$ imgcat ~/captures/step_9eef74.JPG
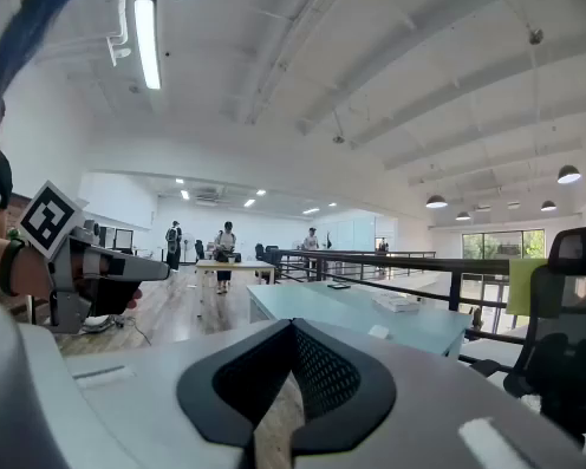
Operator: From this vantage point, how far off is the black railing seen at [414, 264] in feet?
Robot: I'd estimate 3.3 ft.
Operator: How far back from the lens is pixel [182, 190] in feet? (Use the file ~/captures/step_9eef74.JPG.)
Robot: 17.5 ft.
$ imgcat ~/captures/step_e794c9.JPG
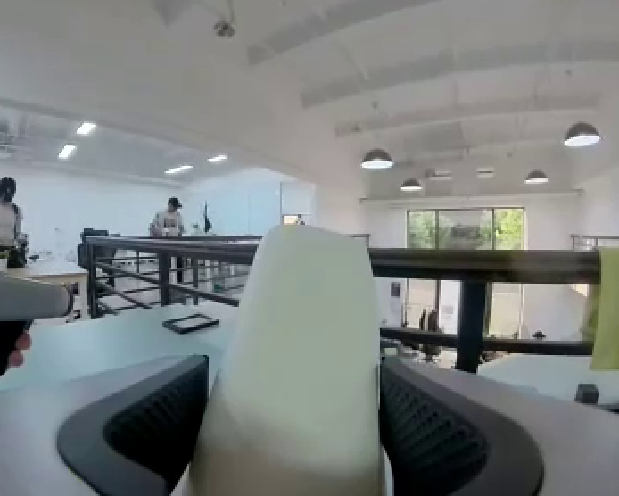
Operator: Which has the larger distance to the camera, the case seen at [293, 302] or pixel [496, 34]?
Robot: pixel [496, 34]
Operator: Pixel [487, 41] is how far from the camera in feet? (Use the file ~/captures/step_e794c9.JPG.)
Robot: Maybe 8.6 ft.
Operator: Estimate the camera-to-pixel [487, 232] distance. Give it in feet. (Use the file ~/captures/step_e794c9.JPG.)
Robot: Close to 17.2 ft.
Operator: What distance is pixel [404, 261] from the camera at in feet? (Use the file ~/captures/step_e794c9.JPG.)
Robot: I'd estimate 2.2 ft.
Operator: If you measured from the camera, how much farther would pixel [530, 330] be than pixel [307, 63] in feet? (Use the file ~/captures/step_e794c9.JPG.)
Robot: 3.6 ft behind.
